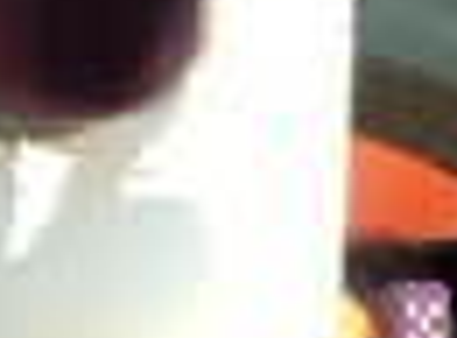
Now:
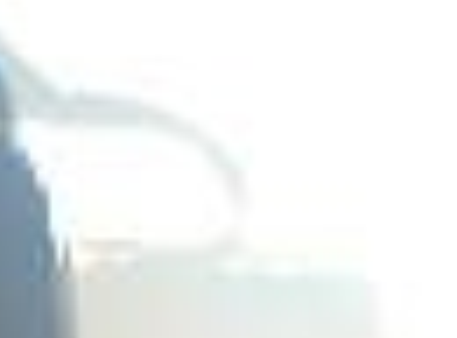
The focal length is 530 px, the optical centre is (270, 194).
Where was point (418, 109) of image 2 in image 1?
out of view
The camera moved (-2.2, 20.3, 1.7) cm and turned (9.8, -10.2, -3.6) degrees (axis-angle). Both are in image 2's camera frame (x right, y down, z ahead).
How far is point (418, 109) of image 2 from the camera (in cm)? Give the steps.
Same point in image 1: out of view, so can't triangulate
Depth: about 9.6 cm
